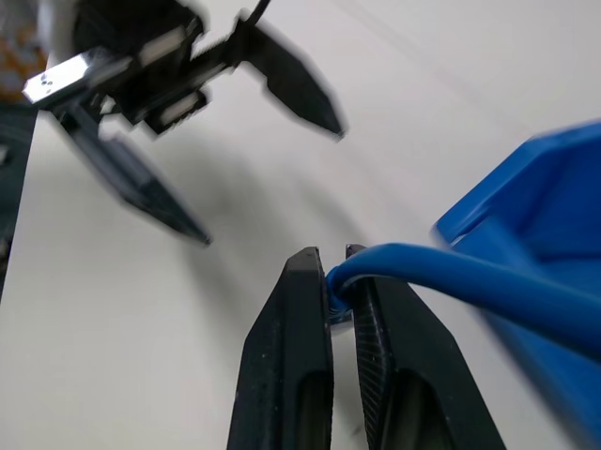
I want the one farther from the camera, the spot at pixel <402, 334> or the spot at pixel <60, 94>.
the spot at pixel <60, 94>

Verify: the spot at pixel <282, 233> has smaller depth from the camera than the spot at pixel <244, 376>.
no

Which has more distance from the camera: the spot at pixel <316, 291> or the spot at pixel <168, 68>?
the spot at pixel <168, 68>

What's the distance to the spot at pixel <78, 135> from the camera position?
approx. 14.4 cm

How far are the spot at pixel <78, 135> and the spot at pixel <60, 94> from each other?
approx. 1.7 cm

